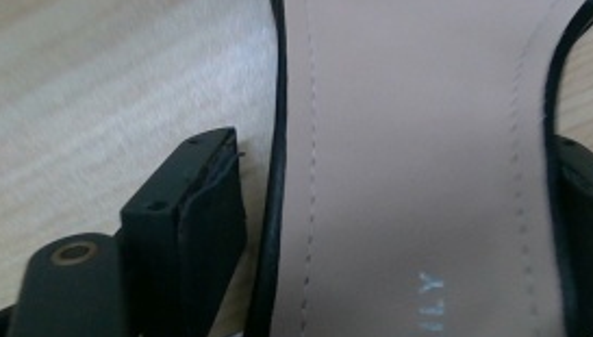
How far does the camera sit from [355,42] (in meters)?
0.10

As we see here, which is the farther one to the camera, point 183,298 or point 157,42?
point 157,42

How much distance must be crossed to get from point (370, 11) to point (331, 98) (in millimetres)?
22

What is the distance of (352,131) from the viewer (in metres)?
0.09

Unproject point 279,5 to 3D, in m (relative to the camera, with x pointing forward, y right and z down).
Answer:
(0.103, -0.003, -0.035)

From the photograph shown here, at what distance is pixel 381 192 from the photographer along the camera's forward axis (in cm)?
8.8

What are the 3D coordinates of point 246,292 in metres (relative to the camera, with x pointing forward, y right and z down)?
(0.098, -0.010, 0.025)

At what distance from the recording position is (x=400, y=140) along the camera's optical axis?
0.09m

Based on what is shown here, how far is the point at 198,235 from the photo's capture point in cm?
7.7

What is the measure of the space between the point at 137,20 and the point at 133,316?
7.3cm

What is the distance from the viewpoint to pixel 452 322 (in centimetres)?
7.9

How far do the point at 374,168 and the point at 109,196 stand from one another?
0.06 metres

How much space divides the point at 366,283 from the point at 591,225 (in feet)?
0.13

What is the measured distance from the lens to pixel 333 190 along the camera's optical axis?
0.09 metres

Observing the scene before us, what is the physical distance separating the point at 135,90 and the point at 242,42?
2.6cm

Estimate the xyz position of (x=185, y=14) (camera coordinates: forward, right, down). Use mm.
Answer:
(111, -25, -35)

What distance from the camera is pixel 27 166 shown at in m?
0.11

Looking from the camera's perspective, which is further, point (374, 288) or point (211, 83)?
point (211, 83)

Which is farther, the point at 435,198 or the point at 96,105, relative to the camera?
the point at 96,105

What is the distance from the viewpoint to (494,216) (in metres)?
0.09
